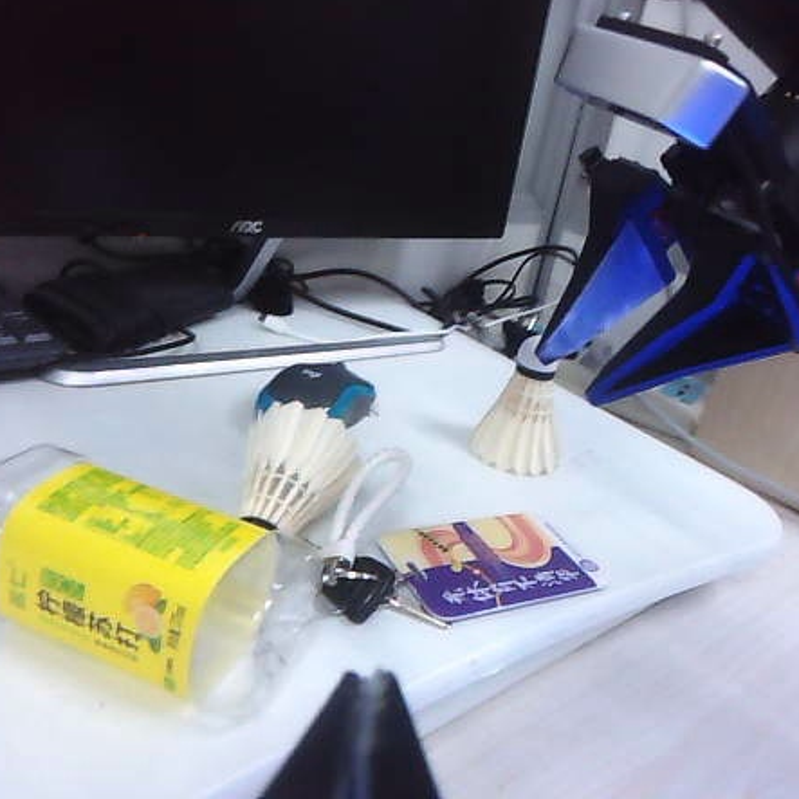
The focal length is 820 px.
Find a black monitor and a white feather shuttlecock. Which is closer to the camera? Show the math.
Black monitor: at (276, 85), depth ≈ 56.4 cm
White feather shuttlecock: at (300, 448), depth ≈ 39.2 cm
Comparison: 39.2 < 56.4
Closer: white feather shuttlecock
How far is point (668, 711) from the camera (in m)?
0.44
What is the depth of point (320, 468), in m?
0.39
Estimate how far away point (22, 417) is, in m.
0.46
